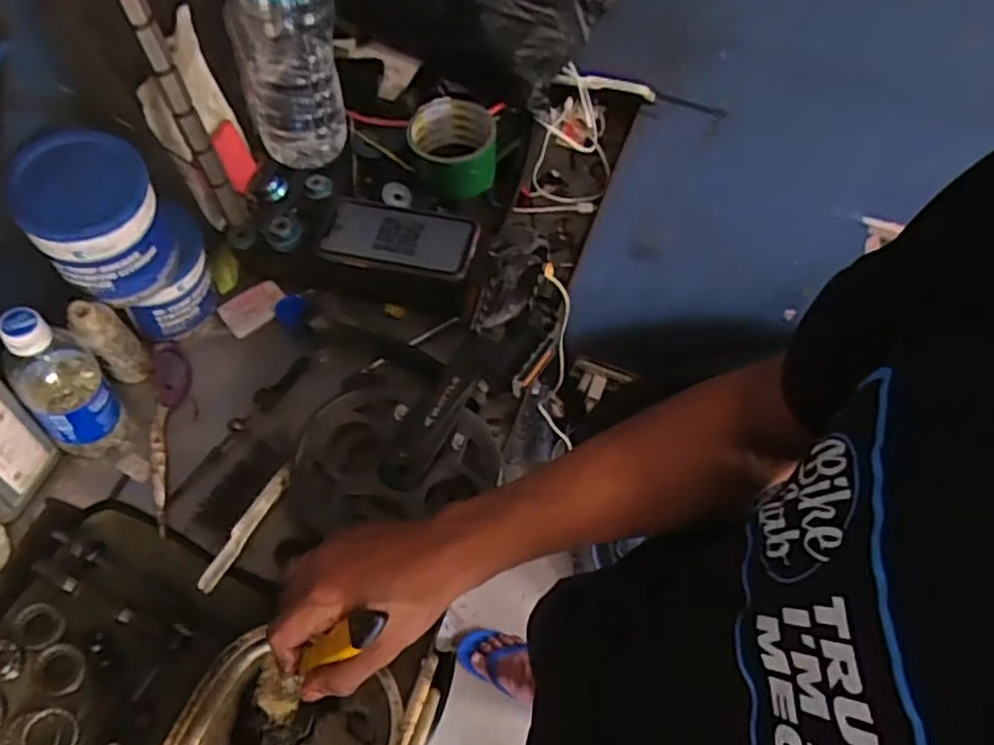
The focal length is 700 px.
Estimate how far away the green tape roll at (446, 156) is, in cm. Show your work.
Edge pixels: (450, 96), (450, 202)
True size across the view ~ 10.6 cm
Size in the image = 202 - 96 = 106 px
Distance from the camera = focal length * true size / size in the image = 700 * 10.6 / 106 = 70.0 cm
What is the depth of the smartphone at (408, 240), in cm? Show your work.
Edge pixels: (327, 230), (474, 253)
True size across the view ~ 14.5 cm
Size in the image = sqrt((474 - 327)**2 + (253 - 230)**2) = 149 px
Distance from the camera = focal length * true size / size in the image = 700 * 14.5 / 149 = 68.1 cm
